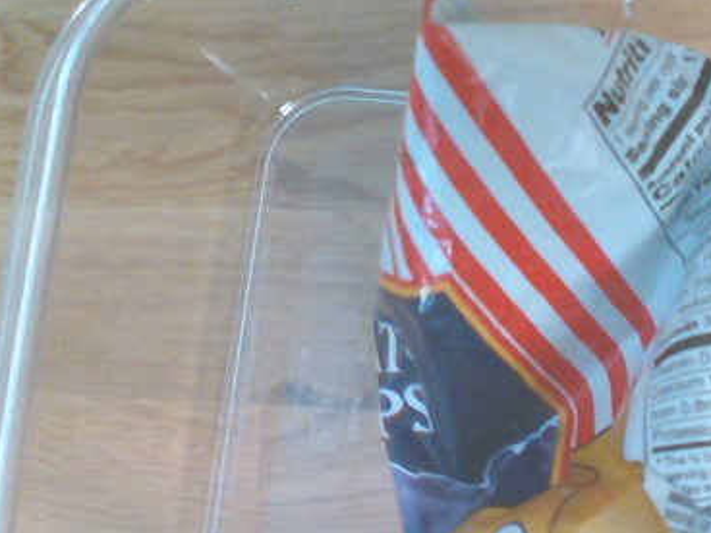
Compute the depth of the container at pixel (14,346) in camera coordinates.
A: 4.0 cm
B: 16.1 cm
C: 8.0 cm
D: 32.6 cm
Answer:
D
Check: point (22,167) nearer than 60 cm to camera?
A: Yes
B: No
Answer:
A
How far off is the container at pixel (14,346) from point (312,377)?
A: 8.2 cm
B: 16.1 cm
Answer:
A
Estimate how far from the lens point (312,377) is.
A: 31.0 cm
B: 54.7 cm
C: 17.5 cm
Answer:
A
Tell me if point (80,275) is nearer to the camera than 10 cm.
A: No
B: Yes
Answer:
A
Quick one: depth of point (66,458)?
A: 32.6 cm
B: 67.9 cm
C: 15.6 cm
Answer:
A
